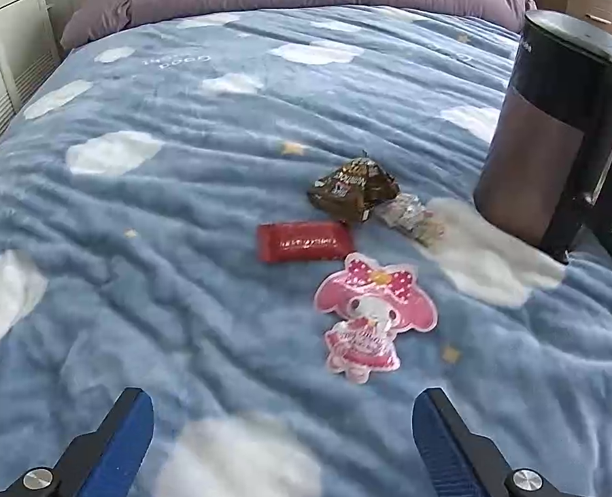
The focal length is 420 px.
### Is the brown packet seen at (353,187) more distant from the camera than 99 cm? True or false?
false

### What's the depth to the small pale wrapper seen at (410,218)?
around 40.3 cm

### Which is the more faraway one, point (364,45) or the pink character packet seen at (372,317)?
point (364,45)

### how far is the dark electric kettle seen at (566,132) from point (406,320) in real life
around 22.6 cm

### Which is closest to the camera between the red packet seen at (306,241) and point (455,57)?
the red packet seen at (306,241)

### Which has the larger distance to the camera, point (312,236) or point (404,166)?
point (404,166)

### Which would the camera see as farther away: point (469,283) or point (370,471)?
point (469,283)

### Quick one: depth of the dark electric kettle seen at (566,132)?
around 31.2 cm

